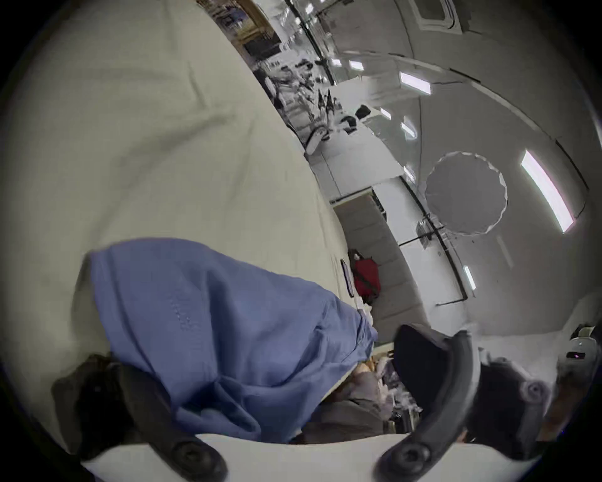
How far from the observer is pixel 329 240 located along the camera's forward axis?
62.8 centimetres

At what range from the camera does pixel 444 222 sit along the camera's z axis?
124.2 centimetres

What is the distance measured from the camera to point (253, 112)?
337 mm

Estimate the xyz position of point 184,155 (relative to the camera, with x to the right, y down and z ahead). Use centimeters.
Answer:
(-8.8, -6.5, 10.5)

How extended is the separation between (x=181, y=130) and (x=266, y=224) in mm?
133

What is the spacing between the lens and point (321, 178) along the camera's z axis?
3.22 metres

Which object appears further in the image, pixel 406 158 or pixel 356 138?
pixel 406 158

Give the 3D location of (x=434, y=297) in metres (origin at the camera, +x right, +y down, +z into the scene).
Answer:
(4.727, 1.985, 4.966)

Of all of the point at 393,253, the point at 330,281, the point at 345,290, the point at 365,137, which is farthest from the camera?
the point at 365,137

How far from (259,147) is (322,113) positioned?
8.347 ft

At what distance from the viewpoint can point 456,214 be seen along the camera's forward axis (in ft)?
3.76

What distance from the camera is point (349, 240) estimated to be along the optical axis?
1249 mm

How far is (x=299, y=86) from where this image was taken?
134.11 inches

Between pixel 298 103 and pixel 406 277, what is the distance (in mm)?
4515

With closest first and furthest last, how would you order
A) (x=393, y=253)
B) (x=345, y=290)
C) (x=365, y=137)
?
(x=345, y=290) < (x=393, y=253) < (x=365, y=137)

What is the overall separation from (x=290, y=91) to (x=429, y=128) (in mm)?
5457

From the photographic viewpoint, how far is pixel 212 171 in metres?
0.14

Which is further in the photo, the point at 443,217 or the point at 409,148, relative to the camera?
the point at 409,148

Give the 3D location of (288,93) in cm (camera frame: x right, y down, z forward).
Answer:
(-32.6, -382.1, 358.0)

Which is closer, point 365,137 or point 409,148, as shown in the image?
point 365,137

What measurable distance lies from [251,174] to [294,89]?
5.02 meters

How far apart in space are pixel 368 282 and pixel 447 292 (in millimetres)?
6414

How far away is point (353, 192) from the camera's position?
2.87 metres
